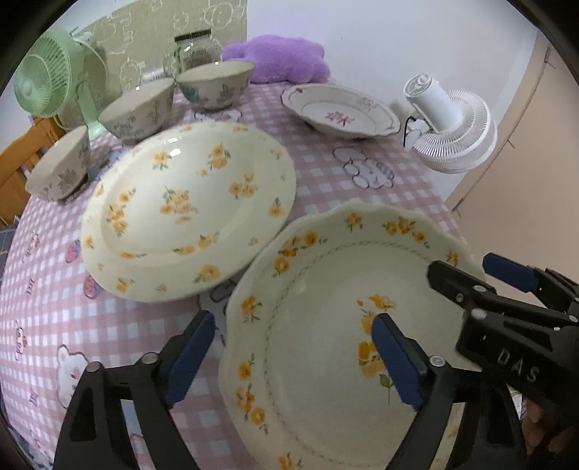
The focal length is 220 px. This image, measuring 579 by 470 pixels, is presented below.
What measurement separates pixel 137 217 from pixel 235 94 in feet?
0.741

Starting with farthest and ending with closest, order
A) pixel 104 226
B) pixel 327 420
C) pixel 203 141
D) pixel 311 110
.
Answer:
pixel 311 110 > pixel 203 141 > pixel 104 226 > pixel 327 420

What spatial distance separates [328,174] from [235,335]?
0.605 ft

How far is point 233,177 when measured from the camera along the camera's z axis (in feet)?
0.646

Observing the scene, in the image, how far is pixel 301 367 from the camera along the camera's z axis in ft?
0.427

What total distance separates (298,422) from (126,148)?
39.0 centimetres

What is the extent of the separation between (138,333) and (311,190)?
199 millimetres

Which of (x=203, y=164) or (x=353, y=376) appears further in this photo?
(x=203, y=164)

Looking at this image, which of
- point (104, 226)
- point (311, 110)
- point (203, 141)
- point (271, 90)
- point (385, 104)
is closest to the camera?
point (104, 226)

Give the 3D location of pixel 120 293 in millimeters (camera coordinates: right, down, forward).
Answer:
(-113, 27, 113)

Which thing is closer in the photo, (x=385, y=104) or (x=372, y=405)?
(x=372, y=405)

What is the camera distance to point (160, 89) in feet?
0.746

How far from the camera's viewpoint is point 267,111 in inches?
11.35

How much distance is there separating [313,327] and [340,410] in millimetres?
64

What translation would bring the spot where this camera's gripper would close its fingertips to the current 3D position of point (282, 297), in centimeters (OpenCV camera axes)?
(-0.5, -0.7, 0.7)

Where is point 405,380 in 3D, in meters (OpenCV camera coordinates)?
(0.044, 0.050, 0.068)

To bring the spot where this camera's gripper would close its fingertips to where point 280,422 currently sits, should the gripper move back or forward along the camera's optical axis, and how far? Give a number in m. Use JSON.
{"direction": "back", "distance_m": 0.027}

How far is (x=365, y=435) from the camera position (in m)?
0.111

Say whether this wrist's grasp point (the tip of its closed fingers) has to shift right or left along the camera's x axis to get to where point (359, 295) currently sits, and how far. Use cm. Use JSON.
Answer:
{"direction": "right", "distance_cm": 5.0}

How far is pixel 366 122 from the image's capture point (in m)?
0.286

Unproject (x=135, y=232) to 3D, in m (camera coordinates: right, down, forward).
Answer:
(-0.140, -0.018, 0.162)

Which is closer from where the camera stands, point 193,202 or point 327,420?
point 327,420

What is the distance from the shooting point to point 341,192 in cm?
21.2

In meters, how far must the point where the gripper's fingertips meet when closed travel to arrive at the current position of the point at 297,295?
0.015

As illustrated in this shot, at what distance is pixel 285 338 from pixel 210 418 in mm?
80

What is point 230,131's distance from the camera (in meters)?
0.203

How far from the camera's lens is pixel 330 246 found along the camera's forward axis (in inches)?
6.14
